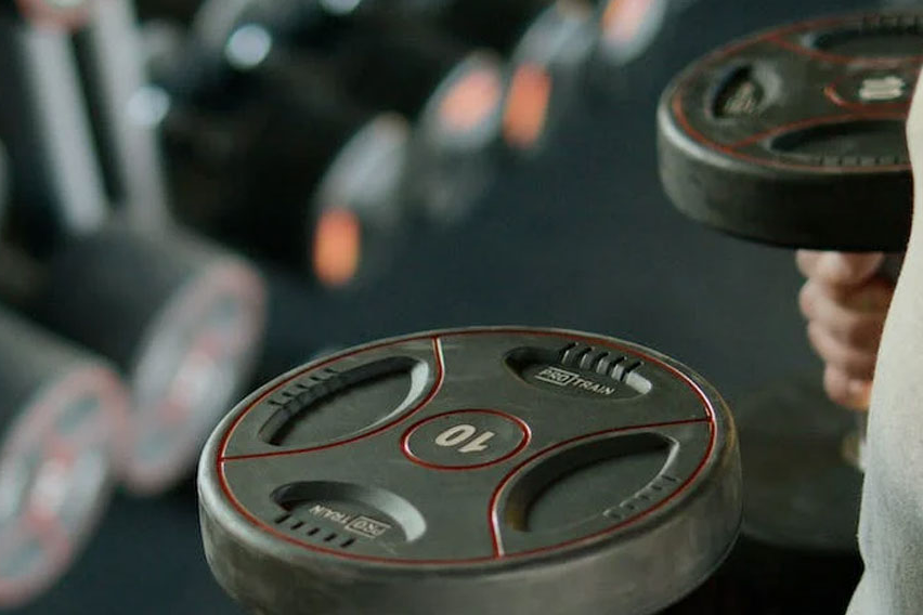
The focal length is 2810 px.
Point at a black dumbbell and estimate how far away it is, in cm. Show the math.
Position in the image: (798, 193)
Edge pixels: (798, 26), (806, 594)
Size in pixels = √((806 - 798)² + (594 - 26)²) = 568 px
Physical size ≈ 28.9 cm
Depth = focal length × physical size / size in pixels = 2810 × 28.9 / 568 = 143.0 cm
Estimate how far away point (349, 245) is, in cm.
241.9
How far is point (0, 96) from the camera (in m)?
2.149
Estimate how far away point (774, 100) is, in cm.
143.2
